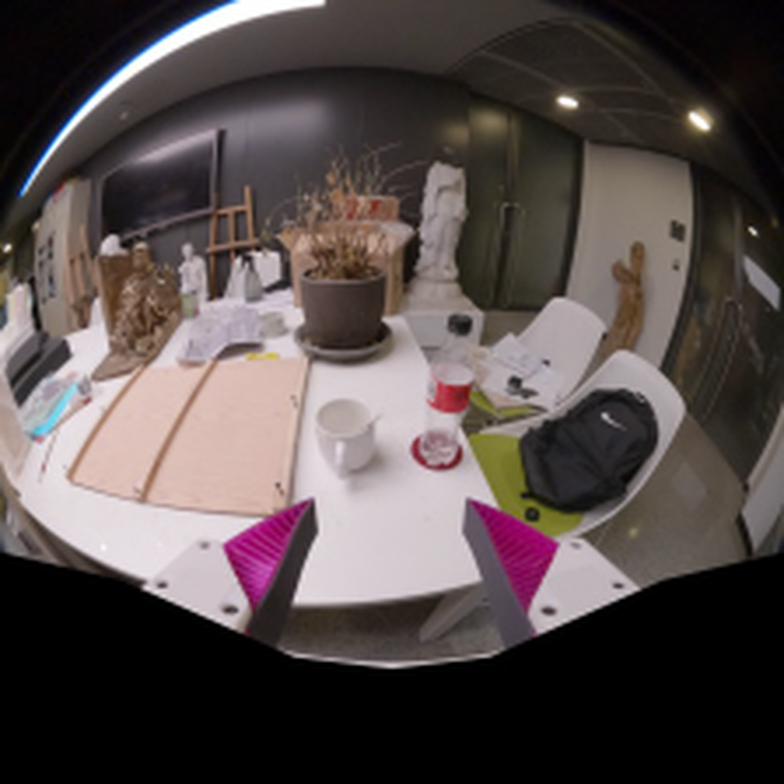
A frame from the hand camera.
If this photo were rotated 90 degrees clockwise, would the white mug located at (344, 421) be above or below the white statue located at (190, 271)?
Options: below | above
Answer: below
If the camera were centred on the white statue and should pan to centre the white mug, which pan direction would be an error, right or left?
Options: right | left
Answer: left
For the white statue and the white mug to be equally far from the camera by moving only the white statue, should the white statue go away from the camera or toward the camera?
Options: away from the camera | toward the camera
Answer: toward the camera
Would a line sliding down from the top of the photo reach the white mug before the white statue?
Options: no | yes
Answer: no
